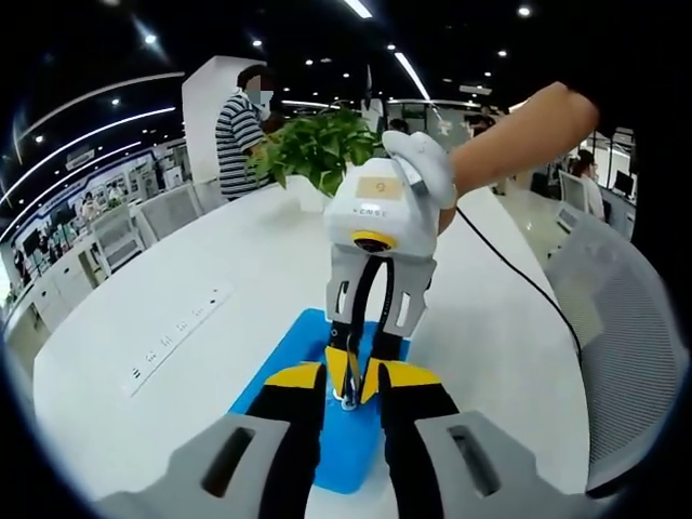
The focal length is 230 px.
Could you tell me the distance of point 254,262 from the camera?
1.522 feet

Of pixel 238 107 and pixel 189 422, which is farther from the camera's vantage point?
pixel 238 107

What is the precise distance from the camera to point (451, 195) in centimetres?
11.9

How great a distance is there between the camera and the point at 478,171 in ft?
0.630

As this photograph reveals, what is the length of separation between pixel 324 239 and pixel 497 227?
18.55 inches

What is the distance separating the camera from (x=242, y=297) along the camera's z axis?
1.184ft

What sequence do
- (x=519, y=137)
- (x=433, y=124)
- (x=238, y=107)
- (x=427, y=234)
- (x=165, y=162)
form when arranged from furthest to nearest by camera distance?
(x=433, y=124) → (x=165, y=162) → (x=238, y=107) → (x=519, y=137) → (x=427, y=234)

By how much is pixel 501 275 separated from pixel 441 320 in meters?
0.178

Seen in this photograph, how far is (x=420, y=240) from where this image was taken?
0.420 feet

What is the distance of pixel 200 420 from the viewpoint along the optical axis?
167mm

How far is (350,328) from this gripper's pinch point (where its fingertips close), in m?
0.062

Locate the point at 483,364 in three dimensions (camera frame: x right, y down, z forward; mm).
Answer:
(157, 123, 217)

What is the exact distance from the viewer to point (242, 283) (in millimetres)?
397

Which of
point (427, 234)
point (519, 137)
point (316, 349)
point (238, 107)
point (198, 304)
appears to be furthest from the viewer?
point (238, 107)

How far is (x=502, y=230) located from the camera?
51.6 cm

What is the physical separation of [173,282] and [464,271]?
2.028 ft

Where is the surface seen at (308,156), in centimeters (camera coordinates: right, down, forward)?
(-11.2, -27.7, 55.4)

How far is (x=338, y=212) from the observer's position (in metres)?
0.122

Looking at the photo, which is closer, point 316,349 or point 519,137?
point 519,137

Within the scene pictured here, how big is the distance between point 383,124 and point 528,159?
1.864 m

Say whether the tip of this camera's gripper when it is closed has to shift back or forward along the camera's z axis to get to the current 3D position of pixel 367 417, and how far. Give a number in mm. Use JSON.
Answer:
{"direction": "forward", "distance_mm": 67}

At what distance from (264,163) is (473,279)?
1.864 ft

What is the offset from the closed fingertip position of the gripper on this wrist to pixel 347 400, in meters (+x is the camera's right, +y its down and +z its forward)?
(-0.006, 0.063, 0.057)

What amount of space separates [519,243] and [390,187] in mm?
515

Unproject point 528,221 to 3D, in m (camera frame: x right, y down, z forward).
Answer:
(2.563, -0.573, 2.538)

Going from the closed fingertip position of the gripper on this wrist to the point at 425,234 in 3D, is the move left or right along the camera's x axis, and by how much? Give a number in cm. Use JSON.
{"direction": "right", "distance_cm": 3.9}

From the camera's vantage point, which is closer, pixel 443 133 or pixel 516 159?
pixel 516 159
